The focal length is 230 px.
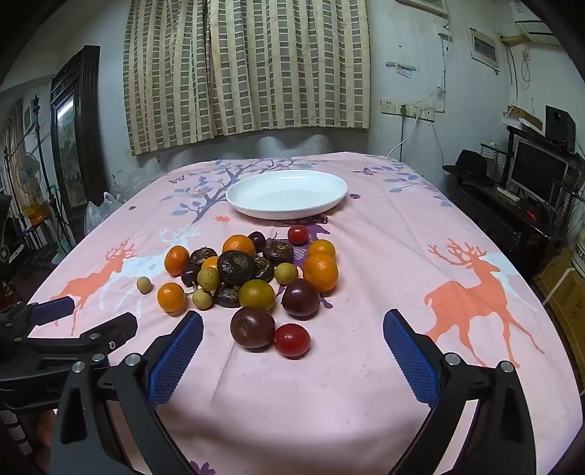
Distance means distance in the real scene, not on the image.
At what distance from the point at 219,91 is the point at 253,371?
3.702 ft

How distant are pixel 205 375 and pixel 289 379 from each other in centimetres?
7.7

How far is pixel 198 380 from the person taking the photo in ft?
0.544

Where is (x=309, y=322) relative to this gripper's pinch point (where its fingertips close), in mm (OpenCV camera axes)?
(14, 39, 95)

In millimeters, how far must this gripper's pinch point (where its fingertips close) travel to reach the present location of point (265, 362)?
92

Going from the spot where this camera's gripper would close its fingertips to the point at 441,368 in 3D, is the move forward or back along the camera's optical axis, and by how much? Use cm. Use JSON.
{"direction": "back", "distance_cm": 7.0}

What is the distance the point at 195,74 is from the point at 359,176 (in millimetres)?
967

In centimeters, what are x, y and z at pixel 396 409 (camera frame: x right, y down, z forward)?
(8.3, 13.0, 13.4)

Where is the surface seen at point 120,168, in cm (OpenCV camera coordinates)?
(-128.9, -59.5, 122.5)

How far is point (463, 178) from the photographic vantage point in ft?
2.911

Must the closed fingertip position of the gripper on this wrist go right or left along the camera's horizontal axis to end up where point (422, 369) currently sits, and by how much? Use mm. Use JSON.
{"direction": "right", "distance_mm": 47}

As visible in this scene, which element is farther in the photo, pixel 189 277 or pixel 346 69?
pixel 346 69

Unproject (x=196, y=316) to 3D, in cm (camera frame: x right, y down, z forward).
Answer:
(-4.8, 3.3, 9.9)

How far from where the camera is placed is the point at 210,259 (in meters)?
0.266

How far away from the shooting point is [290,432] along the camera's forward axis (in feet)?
0.425

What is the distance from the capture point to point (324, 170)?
63.2cm

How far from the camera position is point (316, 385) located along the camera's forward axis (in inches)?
6.45

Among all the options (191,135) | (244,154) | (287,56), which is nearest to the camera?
(287,56)

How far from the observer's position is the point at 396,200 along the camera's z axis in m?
0.449

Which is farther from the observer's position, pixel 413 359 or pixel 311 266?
pixel 311 266

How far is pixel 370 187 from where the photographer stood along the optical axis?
517 mm

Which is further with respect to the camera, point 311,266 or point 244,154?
point 244,154

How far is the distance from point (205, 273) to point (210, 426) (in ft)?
0.521

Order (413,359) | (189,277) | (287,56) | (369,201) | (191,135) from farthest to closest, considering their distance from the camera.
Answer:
(191,135) > (287,56) > (369,201) > (189,277) > (413,359)

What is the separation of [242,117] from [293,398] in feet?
3.716

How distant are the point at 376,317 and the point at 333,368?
0.073 m

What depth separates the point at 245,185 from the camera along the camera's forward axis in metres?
0.522
